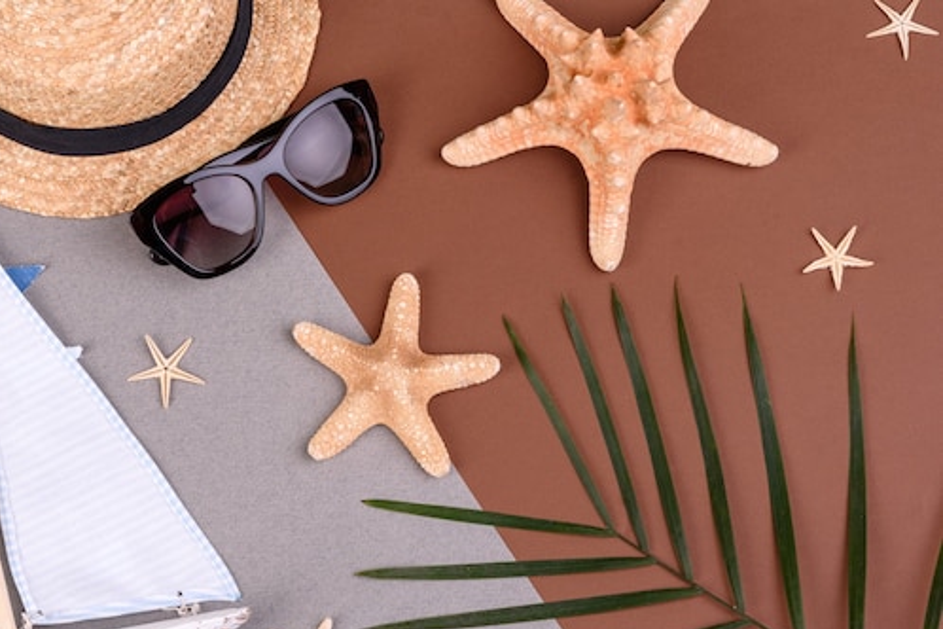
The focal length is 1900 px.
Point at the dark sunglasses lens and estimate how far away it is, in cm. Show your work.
Location: (332, 150)
Edge pixels: (311, 190), (356, 103)
Span in pixels = √((356 − 311)² + (190 − 103)²) = 98 px
Actual span ≈ 5.3 cm
Depth = focal length × actual span ÷ span in pixels = 1900 × 5.3 ÷ 98 = 102.8 cm
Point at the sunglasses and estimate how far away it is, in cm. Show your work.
Location: (237, 179)
Edge pixels: (150, 251), (377, 112)
Span in pixels = √((377 − 150)² + (251 − 112)²) = 266 px
Actual span ≈ 14.3 cm
Depth = focal length × actual span ÷ span in pixels = 1900 × 14.3 ÷ 266 = 102.1 cm
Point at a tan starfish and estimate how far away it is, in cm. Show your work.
Location: (391, 381)
Edge pixels: (315, 359), (497, 372)
Span in pixels = √((497 − 315)² + (372 − 359)²) = 182 px
Actual span ≈ 10.0 cm
Depth = focal length × actual span ÷ span in pixels = 1900 × 10.0 ÷ 182 = 104.4 cm
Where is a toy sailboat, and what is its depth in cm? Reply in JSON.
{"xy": [48, 531], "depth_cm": 104.0}
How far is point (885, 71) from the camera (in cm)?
105.9
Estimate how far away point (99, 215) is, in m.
1.042
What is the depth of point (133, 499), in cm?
104.5
